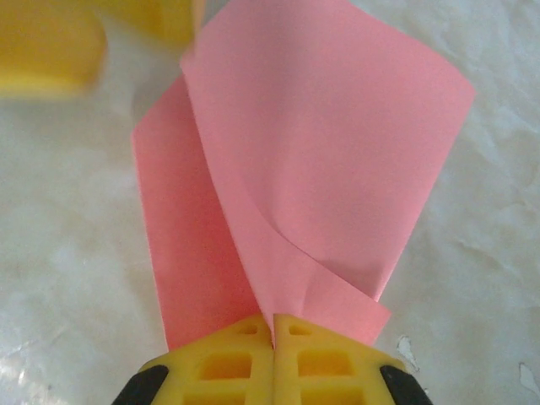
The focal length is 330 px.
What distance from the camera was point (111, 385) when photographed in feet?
0.299

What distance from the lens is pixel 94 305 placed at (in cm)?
9.3

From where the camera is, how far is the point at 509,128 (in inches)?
5.58

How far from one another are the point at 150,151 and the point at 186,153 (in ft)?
0.037

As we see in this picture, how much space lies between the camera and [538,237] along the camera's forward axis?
13.5 centimetres

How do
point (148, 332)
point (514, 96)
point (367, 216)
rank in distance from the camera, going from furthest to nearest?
point (514, 96) → point (367, 216) → point (148, 332)

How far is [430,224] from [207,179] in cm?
8.4

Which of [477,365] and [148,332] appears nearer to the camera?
[148,332]

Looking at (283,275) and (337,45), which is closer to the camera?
(283,275)

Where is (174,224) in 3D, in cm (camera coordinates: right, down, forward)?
(-2.9, 0.6, 10.2)

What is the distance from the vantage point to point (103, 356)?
9.2 centimetres

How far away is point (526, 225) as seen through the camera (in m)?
0.135

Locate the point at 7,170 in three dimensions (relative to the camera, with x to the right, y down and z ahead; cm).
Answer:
(-7.5, -1.0, 9.4)

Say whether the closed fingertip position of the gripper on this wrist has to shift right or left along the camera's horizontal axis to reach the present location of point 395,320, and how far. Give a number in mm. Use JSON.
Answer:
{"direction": "right", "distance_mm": 43}

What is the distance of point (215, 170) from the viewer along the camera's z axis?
108 mm

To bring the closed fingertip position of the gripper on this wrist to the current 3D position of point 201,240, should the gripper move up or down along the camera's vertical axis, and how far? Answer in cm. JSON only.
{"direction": "up", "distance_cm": 2.5}

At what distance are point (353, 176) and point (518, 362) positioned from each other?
94 mm

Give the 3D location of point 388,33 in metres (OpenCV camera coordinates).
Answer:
(0.048, -0.070, 0.134)

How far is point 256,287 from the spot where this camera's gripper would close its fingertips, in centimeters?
1.6

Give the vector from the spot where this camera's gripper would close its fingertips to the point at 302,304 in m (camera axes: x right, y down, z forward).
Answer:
(0.010, -0.004, 0.012)

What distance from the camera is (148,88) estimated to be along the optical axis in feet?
0.353

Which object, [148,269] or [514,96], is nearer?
[148,269]

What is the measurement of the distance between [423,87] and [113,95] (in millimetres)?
116

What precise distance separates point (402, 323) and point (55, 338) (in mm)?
108

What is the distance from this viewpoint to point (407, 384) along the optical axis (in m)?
0.058

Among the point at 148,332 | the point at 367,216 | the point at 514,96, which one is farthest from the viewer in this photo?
the point at 514,96

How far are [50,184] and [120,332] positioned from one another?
4.8 cm
